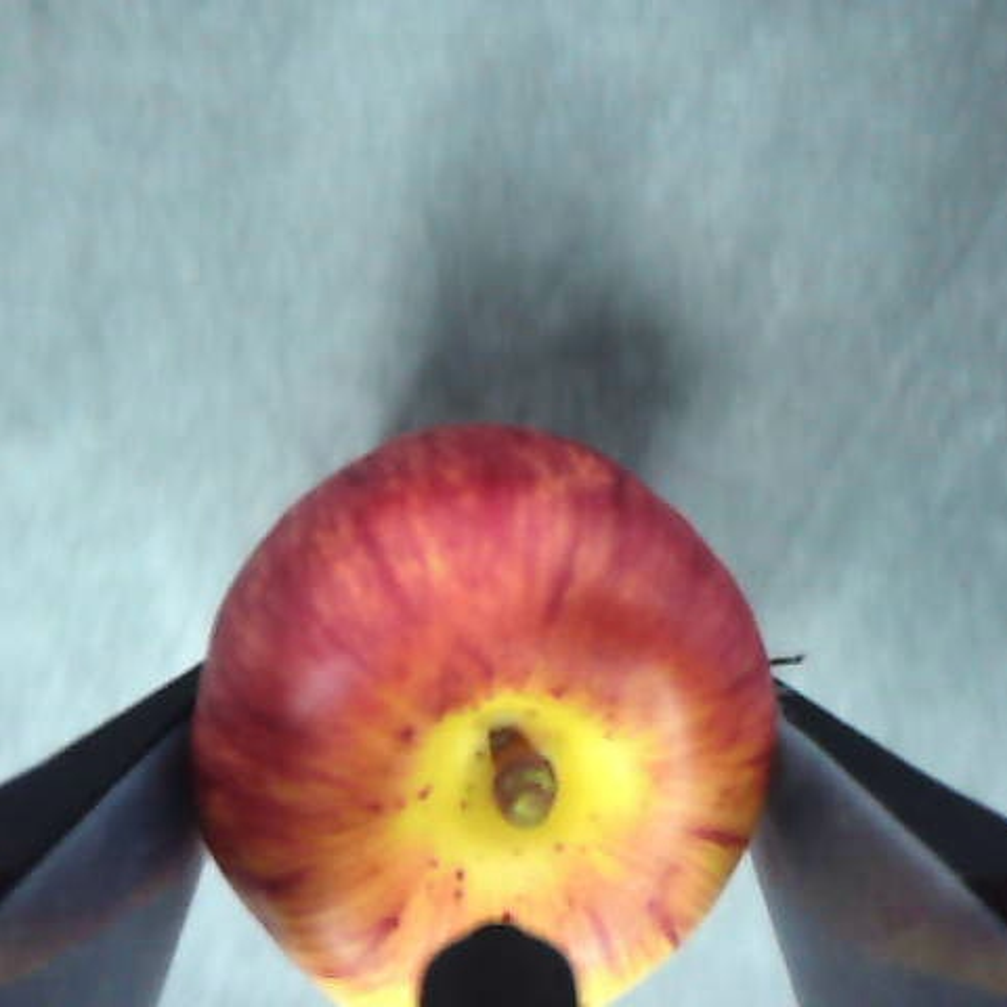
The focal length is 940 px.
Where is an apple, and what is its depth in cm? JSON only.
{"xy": [489, 693], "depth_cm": 9.8}
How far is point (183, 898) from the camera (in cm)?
11.2
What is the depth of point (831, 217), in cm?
14.9
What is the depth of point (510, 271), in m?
0.155
